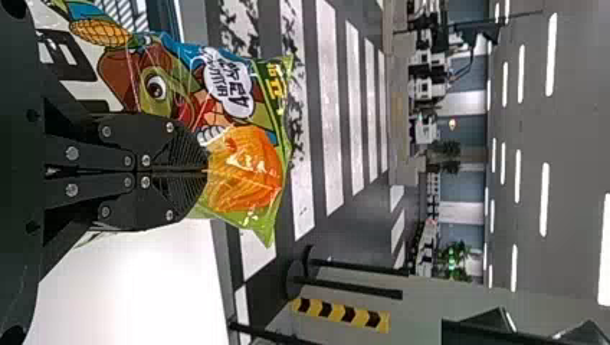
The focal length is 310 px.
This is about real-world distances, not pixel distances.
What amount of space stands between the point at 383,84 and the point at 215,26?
4.676 m

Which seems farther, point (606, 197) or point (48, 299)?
point (606, 197)

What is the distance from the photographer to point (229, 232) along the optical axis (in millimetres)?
1851

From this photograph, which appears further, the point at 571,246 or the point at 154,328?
the point at 571,246

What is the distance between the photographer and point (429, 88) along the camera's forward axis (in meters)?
8.418

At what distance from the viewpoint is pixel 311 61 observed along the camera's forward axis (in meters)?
2.912

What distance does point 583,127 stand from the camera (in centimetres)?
381.6

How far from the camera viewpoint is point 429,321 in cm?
217.8

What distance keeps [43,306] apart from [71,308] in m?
0.034

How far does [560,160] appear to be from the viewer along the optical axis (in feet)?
15.056

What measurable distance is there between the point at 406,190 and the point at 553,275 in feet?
14.213

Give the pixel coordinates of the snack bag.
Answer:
[245, 168]

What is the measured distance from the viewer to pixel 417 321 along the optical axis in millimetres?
2188

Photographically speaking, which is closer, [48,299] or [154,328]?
[48,299]

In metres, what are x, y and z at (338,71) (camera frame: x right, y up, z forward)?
(0.388, 1.156, 3.601)

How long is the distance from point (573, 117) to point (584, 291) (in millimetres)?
2214

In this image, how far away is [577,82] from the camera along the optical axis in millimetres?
3991

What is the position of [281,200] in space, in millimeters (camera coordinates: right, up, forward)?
(-186, -230, 2431)
